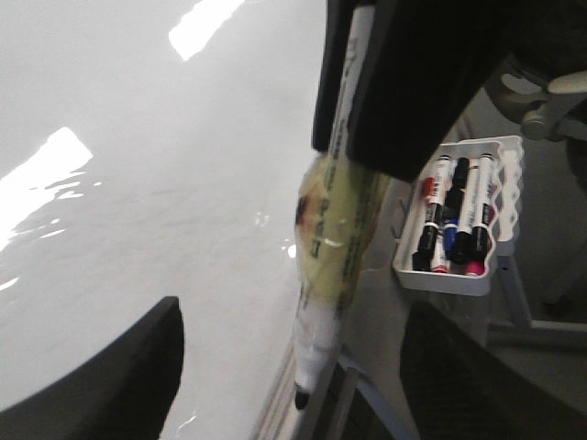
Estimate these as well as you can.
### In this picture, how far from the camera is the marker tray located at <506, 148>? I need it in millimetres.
It's about 544 millimetres away.

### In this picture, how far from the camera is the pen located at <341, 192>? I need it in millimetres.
It's about 123 millimetres away.

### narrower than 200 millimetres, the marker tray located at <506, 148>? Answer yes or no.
Yes.

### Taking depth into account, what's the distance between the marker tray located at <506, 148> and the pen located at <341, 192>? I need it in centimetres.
My estimate is 48.8 centimetres.

